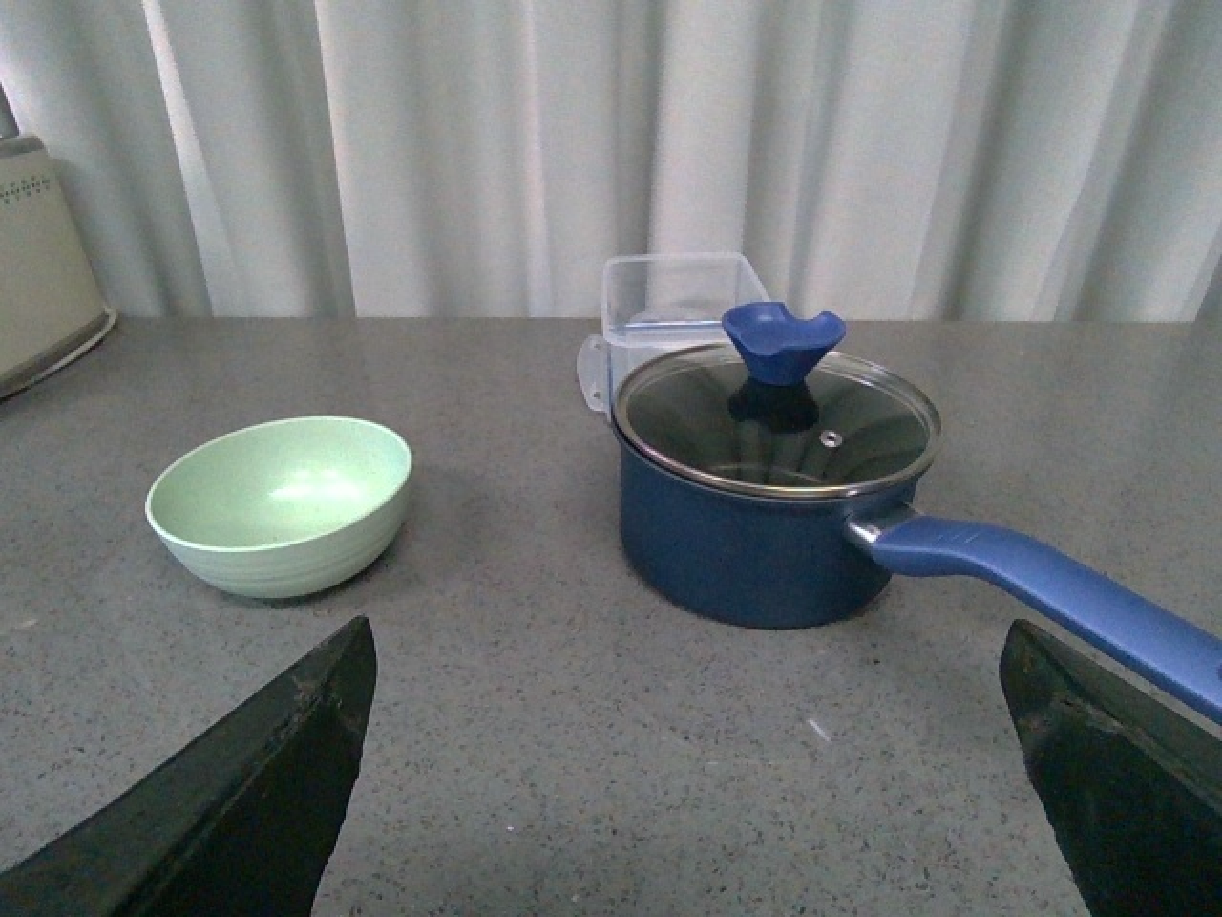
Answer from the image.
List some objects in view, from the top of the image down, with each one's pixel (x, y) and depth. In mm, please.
clear plastic container: [659, 304]; 752 mm
beige container: [52, 308]; 659 mm
light green bowl: [287, 507]; 454 mm
blue pot with lid: [802, 556]; 349 mm

